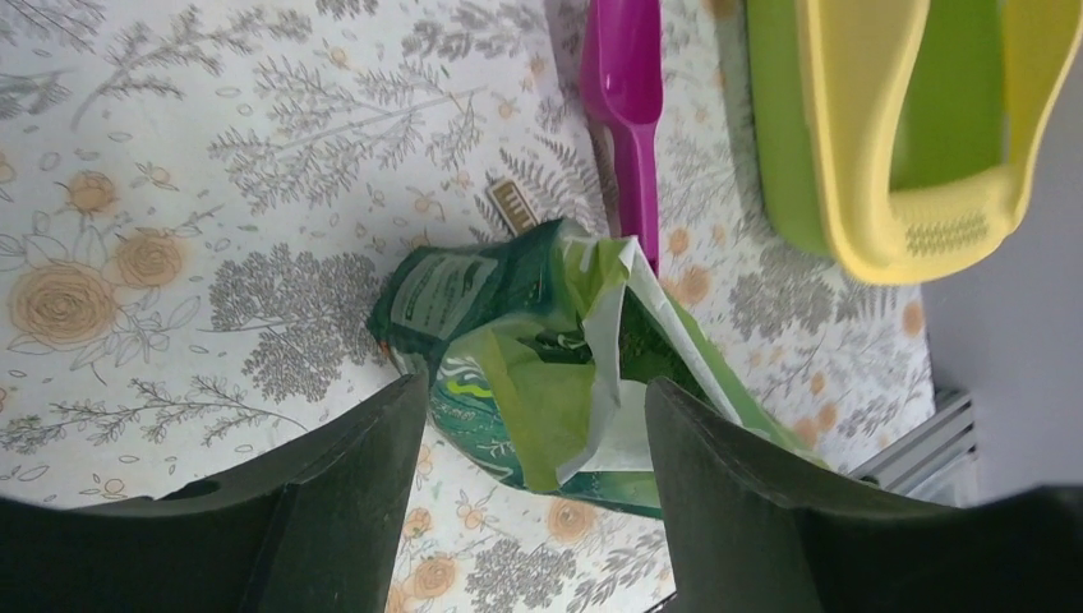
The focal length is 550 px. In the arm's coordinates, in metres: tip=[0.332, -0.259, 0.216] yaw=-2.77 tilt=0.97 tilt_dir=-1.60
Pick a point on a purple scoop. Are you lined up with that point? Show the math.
Purple scoop: pixel (622, 45)
Where the gripper would land, going straight down: (475, 366)
Offset right in the image ≈ 0.155 m
Offset up in the image ≈ 0.194 m
Image right, in the arm's axes = (cos(yaw), sin(yaw)) = (cos(-2.77), sin(-2.77)) = (-0.932, -0.363)
Image up, in the arm's axes = (-sin(yaw), cos(yaw)) = (0.363, -0.932)
Move = offset right · image right + offset up · image up = 0.155 · (-0.932, -0.363) + 0.194 · (0.363, -0.932) = (-0.074, -0.237) m
Target = tip + move = (0.332, -0.259) + (-0.074, -0.237) = (0.258, -0.496) m
Distance to move = √((-0.074)² + (-0.237)²) = 0.248 m
Lined up (within 0.02 m)? 0.248 ≥ 0.02, so no
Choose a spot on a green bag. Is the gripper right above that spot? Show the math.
Green bag: pixel (539, 322)
Where the gripper would land, going straight down: (475, 366)
Offset right in the image ≈ 0.021 m
Offset up in the image ≈ 0.015 m
Image right, in the arm's axes = (cos(yaw), sin(yaw)) = (cos(-2.77), sin(-2.77)) = (-0.932, -0.363)
Image up, in the arm's axes = (-sin(yaw), cos(yaw)) = (0.363, -0.932)
Move = offset right · image right + offset up · image up = 0.021 · (-0.932, -0.363) + 0.015 · (0.363, -0.932) = (-0.014, -0.022) m
Target = tip + move = (0.332, -0.259) + (-0.014, -0.022) = (0.318, -0.281) m
Distance to move = √((-0.014)² + (-0.022)²) = 0.026 m
Lined up (within 0.02 m)? 0.026 ≥ 0.02, so no
